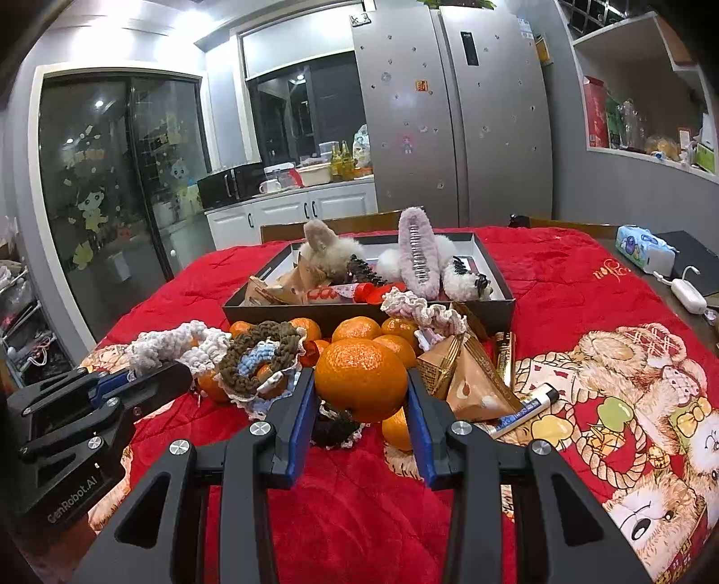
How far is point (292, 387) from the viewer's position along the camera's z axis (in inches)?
7.48

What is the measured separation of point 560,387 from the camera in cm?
17.2

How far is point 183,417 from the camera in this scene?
0.657ft

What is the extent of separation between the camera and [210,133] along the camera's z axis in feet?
5.84

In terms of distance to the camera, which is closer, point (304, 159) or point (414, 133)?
point (414, 133)

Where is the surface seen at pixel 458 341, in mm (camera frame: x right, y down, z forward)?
(69, 25, 184)

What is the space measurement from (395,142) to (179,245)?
1.68m

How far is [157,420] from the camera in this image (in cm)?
19.5

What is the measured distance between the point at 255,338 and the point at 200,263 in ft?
1.66

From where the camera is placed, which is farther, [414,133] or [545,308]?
[414,133]

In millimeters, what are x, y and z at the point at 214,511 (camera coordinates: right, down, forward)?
(-95, 135, 125)

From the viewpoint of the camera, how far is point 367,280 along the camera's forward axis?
0.31m

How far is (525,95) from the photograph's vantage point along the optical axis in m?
0.81

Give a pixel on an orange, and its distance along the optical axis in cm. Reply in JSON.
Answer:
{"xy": [359, 380], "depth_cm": 9.8}

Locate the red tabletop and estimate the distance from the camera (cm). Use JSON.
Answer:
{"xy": [359, 516], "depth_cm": 12.5}

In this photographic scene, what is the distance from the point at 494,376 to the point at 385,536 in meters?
0.12

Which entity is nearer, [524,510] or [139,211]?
[524,510]

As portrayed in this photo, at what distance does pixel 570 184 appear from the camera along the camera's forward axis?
90.8 cm

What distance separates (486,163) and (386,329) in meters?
1.18
